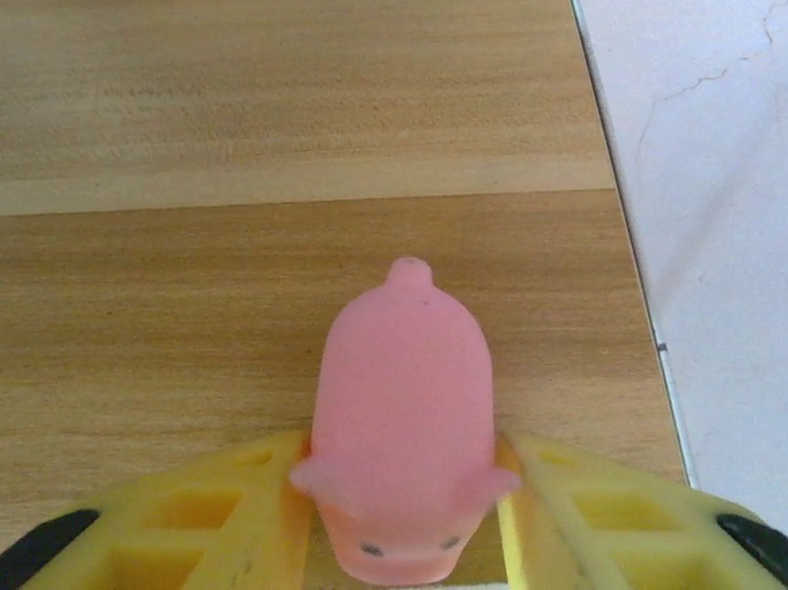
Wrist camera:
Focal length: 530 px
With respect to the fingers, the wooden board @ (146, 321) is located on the left.
